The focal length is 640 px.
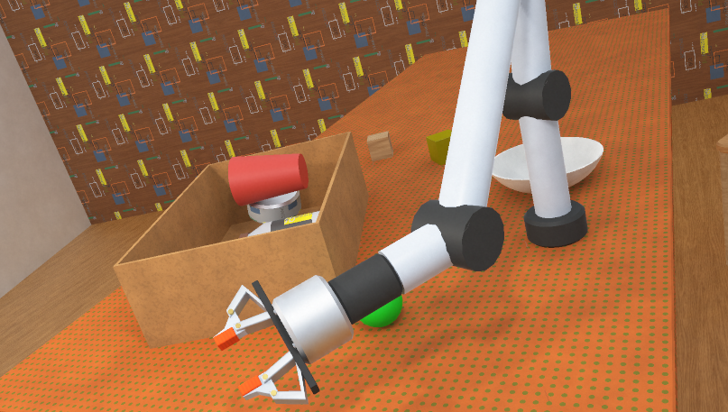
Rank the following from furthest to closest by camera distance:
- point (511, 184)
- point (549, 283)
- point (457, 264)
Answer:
point (511, 184) → point (549, 283) → point (457, 264)

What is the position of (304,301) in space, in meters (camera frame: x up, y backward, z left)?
(-0.077, -0.520, 0.048)

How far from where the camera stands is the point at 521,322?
0.661 meters

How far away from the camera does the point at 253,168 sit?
0.946m

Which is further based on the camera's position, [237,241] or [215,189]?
[215,189]

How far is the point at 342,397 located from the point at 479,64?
1.136 ft

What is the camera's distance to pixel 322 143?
1089 mm

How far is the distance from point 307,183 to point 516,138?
444 millimetres

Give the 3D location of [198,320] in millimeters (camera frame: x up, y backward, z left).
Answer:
(-141, -795, 205)

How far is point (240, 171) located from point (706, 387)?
1502 millimetres

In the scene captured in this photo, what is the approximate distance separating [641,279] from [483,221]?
23.5cm

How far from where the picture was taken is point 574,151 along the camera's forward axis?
997mm

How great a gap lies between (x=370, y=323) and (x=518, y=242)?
0.789 ft

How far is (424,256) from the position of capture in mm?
547

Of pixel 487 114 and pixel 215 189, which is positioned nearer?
pixel 487 114

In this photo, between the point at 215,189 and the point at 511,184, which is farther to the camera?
the point at 215,189

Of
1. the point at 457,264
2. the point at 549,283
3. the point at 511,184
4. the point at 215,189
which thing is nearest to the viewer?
the point at 457,264

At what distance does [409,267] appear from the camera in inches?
21.39

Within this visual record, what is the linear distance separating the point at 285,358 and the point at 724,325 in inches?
74.51

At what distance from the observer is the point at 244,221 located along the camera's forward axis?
115.7 centimetres

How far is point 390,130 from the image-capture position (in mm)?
1490

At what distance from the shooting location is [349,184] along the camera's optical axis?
96.7 centimetres

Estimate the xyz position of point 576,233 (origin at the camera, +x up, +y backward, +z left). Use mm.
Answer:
(-34, -776, -258)
